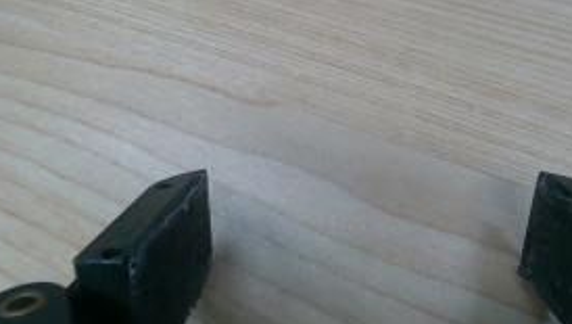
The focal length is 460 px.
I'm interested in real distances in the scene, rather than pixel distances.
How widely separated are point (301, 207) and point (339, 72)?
4.4 cm

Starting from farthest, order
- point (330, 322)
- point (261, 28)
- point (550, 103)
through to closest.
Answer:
point (261, 28), point (550, 103), point (330, 322)

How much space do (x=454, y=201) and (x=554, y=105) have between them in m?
0.04

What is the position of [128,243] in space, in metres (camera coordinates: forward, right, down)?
(0.066, -0.022, 0.012)

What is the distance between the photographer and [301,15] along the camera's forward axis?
0.15 meters

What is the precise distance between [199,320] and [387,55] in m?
0.09

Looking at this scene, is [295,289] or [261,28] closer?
[295,289]

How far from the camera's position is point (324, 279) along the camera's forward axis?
104 mm

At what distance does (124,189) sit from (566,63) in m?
0.13

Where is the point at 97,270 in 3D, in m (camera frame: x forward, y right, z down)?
(0.063, -0.026, 0.015)

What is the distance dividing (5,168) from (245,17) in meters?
0.08

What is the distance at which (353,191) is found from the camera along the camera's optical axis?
11.4 centimetres

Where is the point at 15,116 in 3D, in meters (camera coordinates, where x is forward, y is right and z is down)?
(0.133, -0.075, -0.013)

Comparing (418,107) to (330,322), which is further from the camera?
(418,107)

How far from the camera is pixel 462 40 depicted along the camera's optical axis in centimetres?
13.6

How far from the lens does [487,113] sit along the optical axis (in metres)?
0.12

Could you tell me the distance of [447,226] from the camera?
4.23 inches

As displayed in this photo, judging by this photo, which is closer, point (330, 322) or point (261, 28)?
point (330, 322)

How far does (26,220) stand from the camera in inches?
4.59

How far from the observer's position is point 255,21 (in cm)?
14.6

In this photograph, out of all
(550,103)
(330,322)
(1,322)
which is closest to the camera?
(1,322)

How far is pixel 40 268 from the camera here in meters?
0.11
